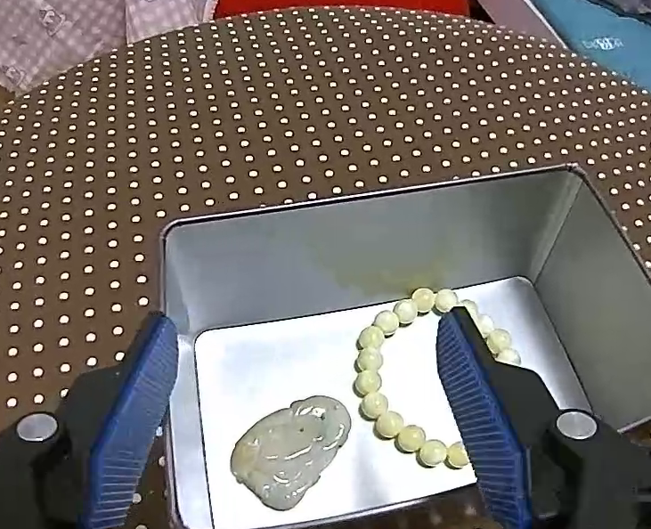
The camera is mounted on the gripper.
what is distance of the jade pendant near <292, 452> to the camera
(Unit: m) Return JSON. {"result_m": 0.176}
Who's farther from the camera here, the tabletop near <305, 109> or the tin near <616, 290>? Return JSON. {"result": "tabletop"}
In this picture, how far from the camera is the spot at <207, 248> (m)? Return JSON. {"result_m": 0.171}
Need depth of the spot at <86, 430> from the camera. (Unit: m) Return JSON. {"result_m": 0.078}
